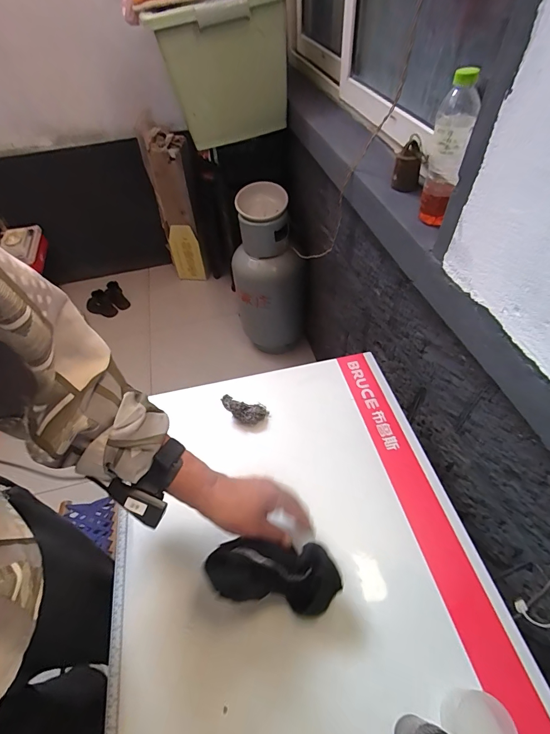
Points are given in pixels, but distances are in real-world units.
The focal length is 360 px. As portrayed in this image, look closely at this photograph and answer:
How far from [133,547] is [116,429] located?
281 millimetres

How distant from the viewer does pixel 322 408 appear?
0.699 meters

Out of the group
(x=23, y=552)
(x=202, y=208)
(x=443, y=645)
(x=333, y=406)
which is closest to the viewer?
(x=23, y=552)

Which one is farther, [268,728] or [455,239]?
[455,239]

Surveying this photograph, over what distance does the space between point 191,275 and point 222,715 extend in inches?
83.61

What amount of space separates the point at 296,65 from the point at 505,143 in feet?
4.653

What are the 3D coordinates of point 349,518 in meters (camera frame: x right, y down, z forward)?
(0.122, 0.246, 0.583)

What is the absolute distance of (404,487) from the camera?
598mm

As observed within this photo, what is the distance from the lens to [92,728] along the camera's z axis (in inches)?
29.61

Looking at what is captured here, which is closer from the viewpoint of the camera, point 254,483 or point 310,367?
point 254,483

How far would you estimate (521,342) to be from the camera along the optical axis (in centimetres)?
47.6

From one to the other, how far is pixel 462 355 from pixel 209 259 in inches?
71.65

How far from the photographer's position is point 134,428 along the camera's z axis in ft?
1.293

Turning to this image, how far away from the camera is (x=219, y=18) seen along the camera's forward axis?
105.3cm

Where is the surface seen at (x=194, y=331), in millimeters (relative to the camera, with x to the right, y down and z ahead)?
(-454, -198, 2012)

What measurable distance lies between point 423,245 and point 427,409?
0.374 m

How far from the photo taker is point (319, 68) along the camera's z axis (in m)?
1.309

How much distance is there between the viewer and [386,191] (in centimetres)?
80.1

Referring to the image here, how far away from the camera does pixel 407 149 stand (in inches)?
28.66

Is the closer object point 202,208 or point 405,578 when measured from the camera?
point 405,578

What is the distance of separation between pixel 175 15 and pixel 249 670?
150.0 cm

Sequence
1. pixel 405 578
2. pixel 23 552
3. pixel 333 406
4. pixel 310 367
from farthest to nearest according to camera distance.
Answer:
pixel 310 367 > pixel 333 406 > pixel 405 578 > pixel 23 552

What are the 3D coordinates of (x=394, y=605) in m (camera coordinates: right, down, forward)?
(0.166, 0.332, 0.500)
